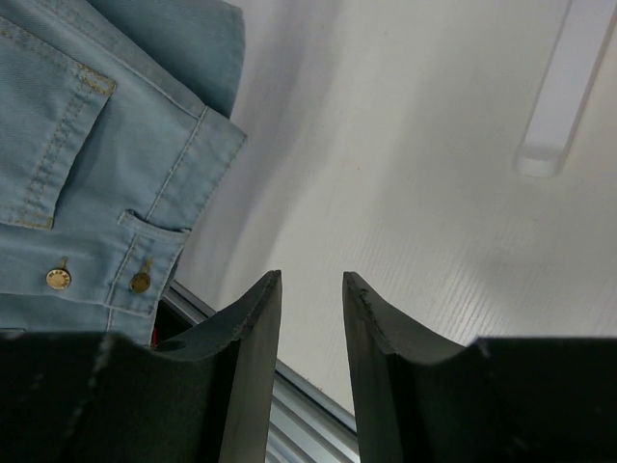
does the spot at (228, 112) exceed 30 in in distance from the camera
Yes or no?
no
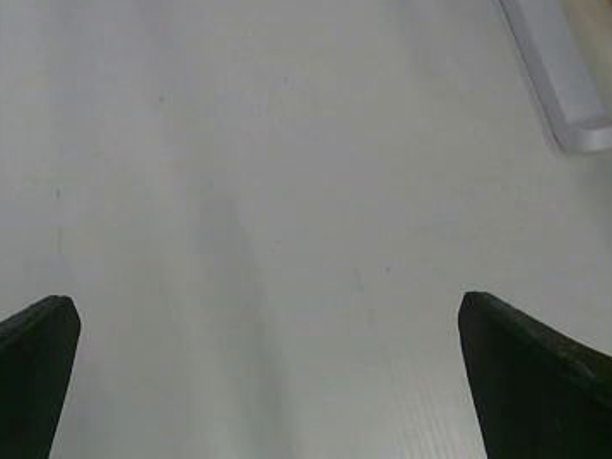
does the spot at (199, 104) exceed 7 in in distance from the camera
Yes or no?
yes
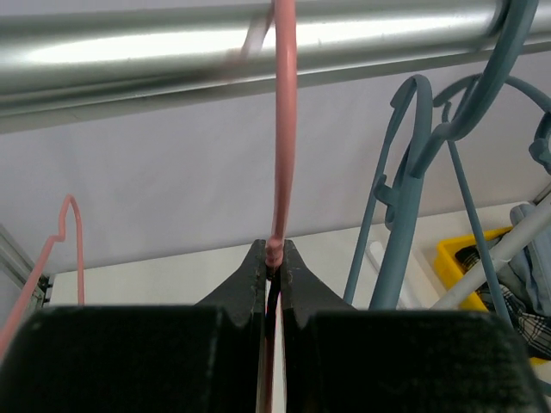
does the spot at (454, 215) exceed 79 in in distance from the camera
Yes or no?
no
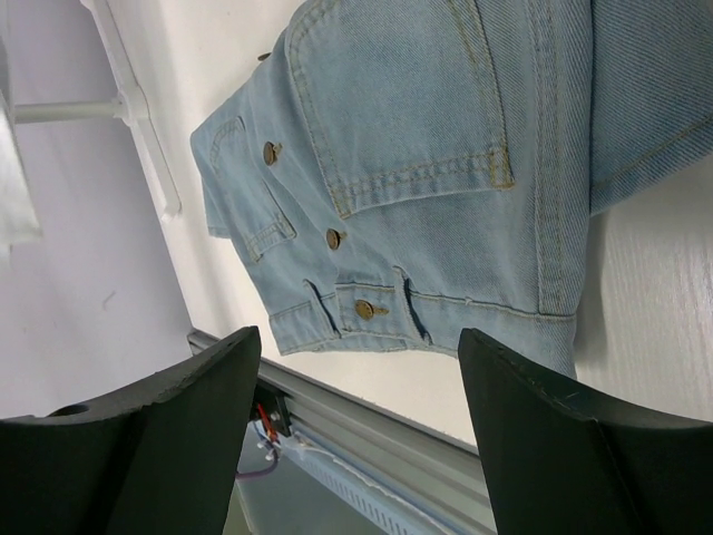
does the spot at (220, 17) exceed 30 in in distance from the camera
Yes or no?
no
